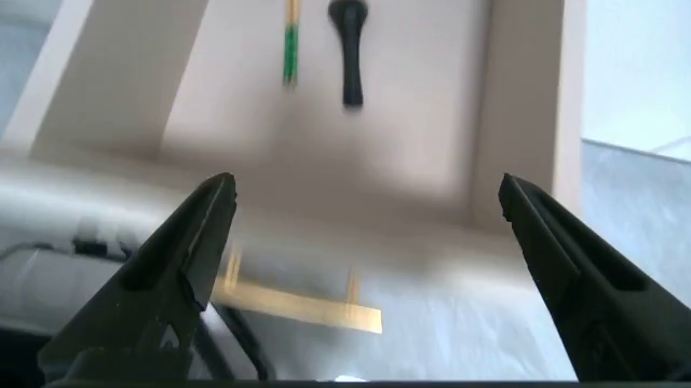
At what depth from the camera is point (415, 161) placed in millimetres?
391

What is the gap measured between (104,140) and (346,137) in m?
0.22

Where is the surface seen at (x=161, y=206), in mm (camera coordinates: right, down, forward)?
(-111, 8, 216)

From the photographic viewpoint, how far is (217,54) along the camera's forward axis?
393mm

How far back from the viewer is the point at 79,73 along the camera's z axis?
238 millimetres

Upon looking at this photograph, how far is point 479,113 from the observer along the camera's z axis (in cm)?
40.4

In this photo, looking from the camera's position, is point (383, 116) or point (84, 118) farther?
point (383, 116)

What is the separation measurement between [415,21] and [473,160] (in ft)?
0.60

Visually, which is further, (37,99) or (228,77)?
(228,77)

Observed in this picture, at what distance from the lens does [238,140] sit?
37.9 centimetres

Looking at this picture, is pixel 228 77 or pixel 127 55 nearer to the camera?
pixel 127 55

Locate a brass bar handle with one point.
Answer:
(302, 307)

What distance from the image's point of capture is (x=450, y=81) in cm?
40.9

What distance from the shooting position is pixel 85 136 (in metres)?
0.26

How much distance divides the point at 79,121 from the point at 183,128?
0.13 meters

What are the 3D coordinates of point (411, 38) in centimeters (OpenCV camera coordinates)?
(8.1, -18.3, 41.7)

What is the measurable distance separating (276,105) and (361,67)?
106 mm

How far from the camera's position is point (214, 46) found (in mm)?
394
